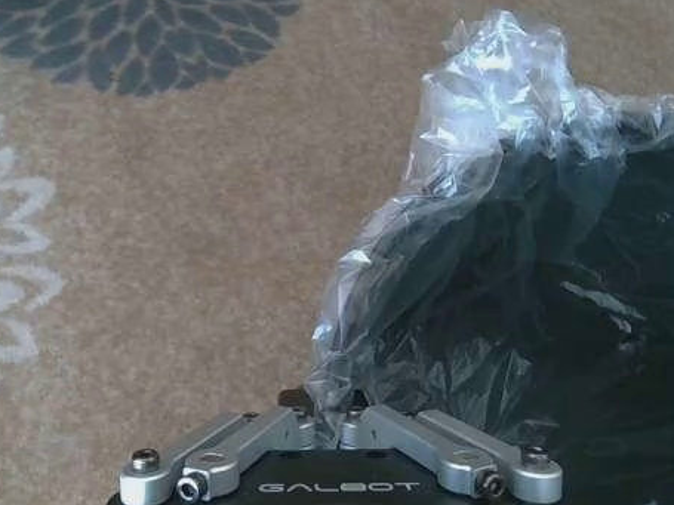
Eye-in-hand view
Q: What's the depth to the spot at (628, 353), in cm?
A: Approx. 25.4cm.
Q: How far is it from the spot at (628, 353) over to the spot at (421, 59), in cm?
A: Approx. 48.5cm.
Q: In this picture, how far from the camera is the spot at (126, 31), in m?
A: Approx. 0.619m.
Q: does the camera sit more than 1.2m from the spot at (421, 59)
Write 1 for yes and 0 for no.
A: 0
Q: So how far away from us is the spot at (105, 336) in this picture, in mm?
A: Approx. 469mm.
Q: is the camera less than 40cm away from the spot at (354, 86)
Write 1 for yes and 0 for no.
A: 0
